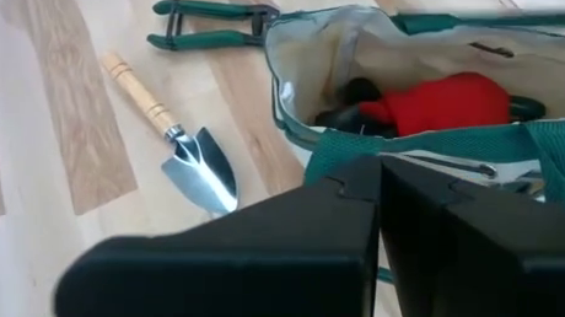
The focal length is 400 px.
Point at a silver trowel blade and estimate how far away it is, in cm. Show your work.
Location: (197, 168)
Opposite edges: (183, 193), (225, 157)
Apparent span = sqrt((225 - 183)**2 + (193 - 157)**2) = 55 px
Physical span ~ 4.2 cm
Distance = focal length * physical span / apparent span = 400 * 4.2 / 55 = 30.5 cm
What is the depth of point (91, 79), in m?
0.349
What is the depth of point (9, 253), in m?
0.282
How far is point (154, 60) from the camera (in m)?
0.361
